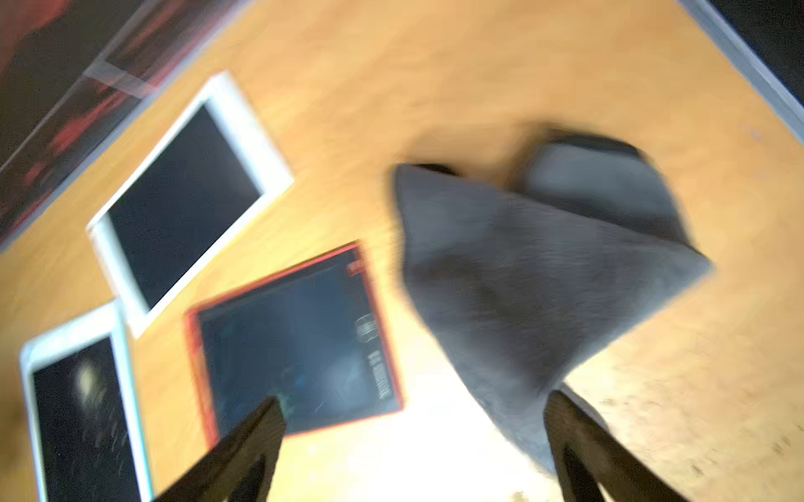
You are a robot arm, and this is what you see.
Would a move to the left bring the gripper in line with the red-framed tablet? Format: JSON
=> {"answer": true}
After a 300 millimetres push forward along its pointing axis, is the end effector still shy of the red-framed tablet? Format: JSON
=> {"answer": false}
